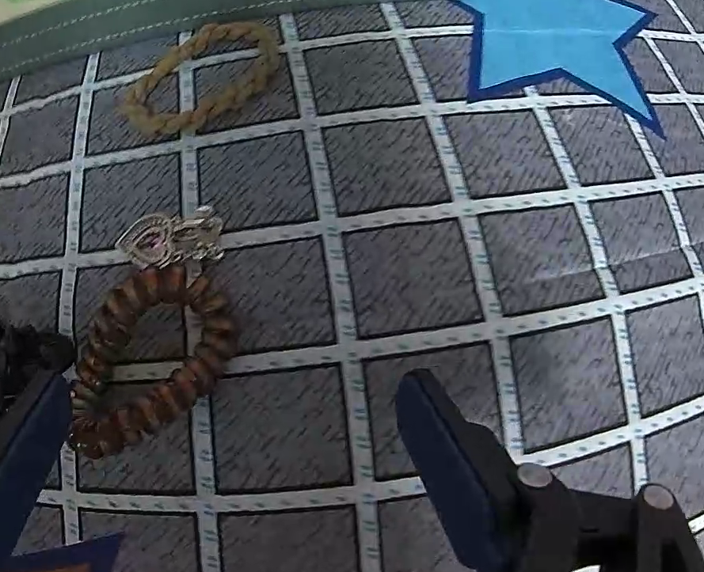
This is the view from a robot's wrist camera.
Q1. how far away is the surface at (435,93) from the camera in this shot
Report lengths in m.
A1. The surface at (435,93) sits about 0.164 m away.

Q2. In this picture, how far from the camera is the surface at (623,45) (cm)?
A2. 17.8 cm from the camera.

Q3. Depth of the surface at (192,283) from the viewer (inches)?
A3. Close to 5.2 in.

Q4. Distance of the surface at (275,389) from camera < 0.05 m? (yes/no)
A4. No

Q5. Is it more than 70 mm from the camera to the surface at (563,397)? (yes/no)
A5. Yes

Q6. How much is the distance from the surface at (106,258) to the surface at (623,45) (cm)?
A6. Best guess: 23.3 cm.

